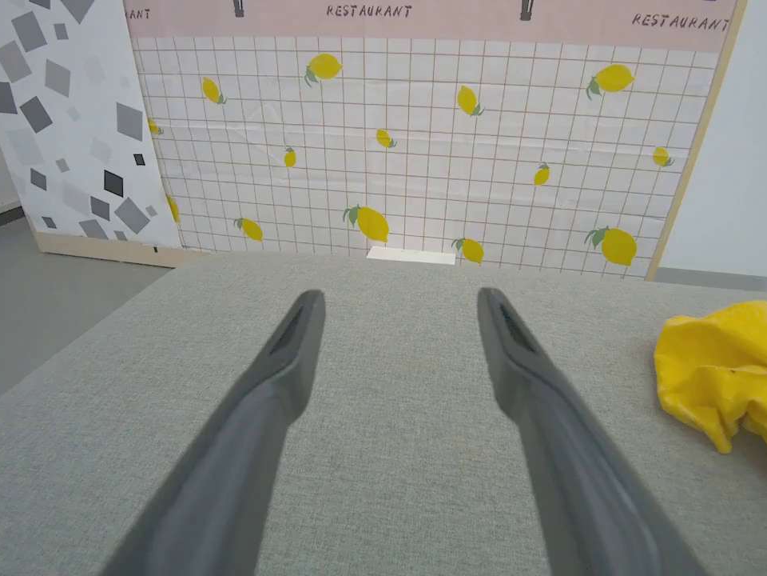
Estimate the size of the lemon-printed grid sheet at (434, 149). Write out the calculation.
Real size ~ 120.3 cm
Opposite edges: (155, 132), (682, 165)
Size in the image = sqrt((682 - 155)**2 + (165 - 132)**2) = 528 px
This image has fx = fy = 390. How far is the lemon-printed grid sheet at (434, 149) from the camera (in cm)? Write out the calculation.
Depth = focal length * real size / size in the image = 390 * 120.3 / 528 = 88.9 cm
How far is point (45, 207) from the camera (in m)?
1.131
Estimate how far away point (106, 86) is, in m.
0.919
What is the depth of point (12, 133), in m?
1.027
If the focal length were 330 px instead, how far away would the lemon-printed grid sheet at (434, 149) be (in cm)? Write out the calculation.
Depth = focal length * real size / size in the image = 330 * 120.3 / 528 = 75.2 cm
